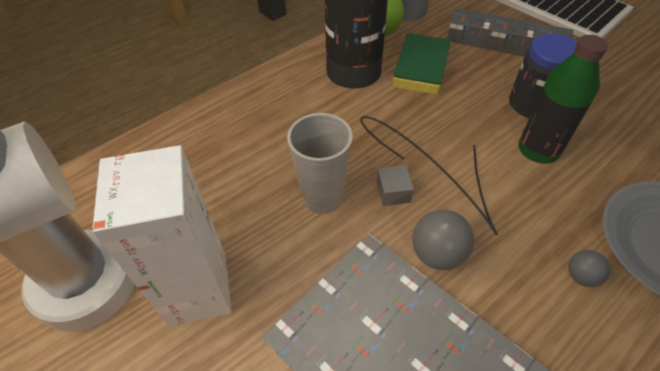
What distance separates the cup at (x=324, y=171) from the camera? Say it as you would aloud.

forty-nine centimetres

What distance separates the bottle at (x=563, y=101) from the camera? Say it as you would aloud.

fifty-three centimetres

What distance separates point (x=343, y=51) from the camera? Say it as you would aloud.

sixty-six centimetres

What distance separates point (x=208, y=265) from the camera? Say it as you would aloud.

forty-one centimetres

